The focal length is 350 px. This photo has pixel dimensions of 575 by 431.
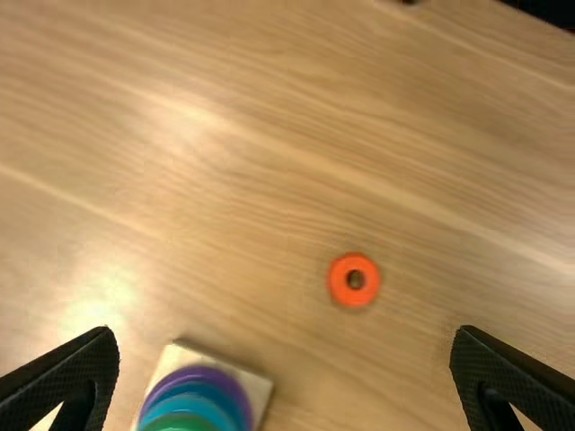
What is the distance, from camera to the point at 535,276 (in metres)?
0.31

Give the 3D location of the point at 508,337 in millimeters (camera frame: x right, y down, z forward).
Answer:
(196, 104, 297)

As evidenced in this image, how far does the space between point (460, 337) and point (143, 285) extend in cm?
24.8

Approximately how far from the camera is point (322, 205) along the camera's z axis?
0.989ft

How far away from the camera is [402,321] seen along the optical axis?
0.29m

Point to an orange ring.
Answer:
(339, 281)

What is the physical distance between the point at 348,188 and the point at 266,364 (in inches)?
6.37

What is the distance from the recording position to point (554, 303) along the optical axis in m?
0.30

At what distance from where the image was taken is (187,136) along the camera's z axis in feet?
0.99

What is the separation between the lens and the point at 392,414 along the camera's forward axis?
11.00 inches

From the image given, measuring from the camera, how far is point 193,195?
29.4 centimetres

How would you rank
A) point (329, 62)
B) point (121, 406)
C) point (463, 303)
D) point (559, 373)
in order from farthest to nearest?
1. point (329, 62)
2. point (463, 303)
3. point (121, 406)
4. point (559, 373)

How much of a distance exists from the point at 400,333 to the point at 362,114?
0.639 feet

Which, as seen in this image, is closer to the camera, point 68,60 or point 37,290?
point 37,290

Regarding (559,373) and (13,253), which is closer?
(559,373)

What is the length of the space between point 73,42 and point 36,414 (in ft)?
1.11

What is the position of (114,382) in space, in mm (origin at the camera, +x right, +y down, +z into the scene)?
(-46, 46, 95)

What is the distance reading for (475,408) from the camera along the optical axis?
3.23 inches
